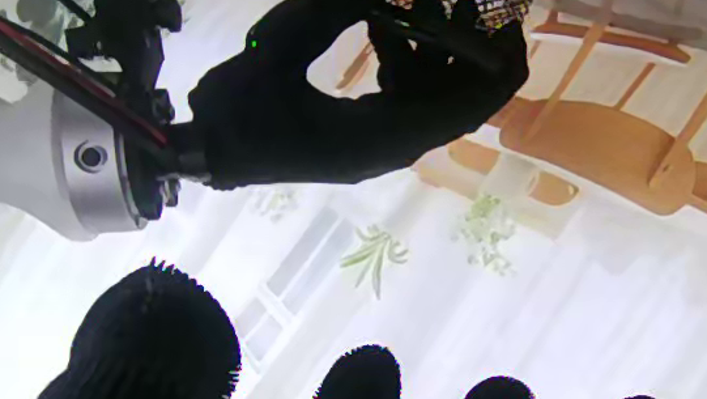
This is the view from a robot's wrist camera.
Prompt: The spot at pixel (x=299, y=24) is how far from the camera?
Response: 0.301 m

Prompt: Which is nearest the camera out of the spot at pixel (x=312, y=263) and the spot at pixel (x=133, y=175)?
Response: the spot at pixel (x=133, y=175)

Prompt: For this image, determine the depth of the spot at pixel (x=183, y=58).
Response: 0.937 m

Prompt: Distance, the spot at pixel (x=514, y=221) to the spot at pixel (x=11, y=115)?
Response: 0.330 m

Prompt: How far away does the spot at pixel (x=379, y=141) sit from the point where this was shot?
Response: 0.329 m

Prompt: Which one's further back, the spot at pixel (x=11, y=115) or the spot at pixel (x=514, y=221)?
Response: the spot at pixel (x=514, y=221)

